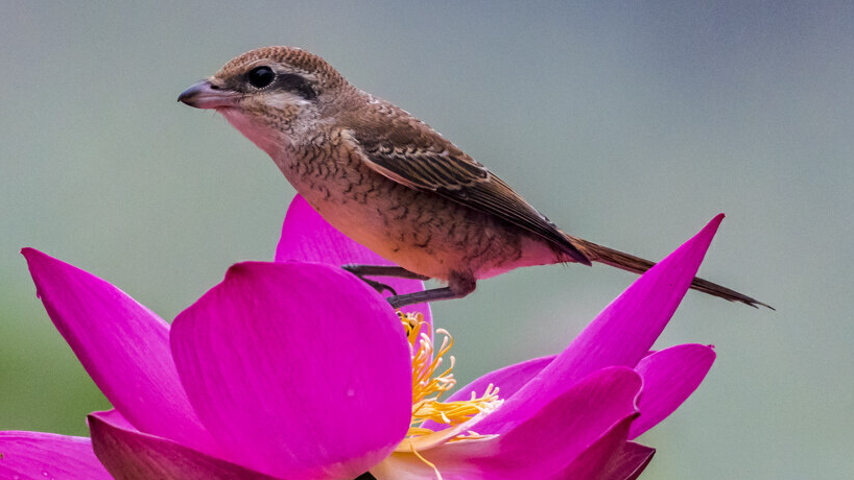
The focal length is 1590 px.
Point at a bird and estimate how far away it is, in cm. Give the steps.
Position in the image: (395, 181)
Opposite edges: (204, 80), (760, 306)
Size in pixels = sqrt((760 - 204)^2 + (306 - 80)^2) = 600 px
Real size ≈ 19.3 cm
Depth = focal length * real size / size in pixels = 1590 * 19.3 / 600 = 51.1 cm
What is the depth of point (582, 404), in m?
0.39
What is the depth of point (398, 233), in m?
0.50
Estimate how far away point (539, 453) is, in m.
0.40
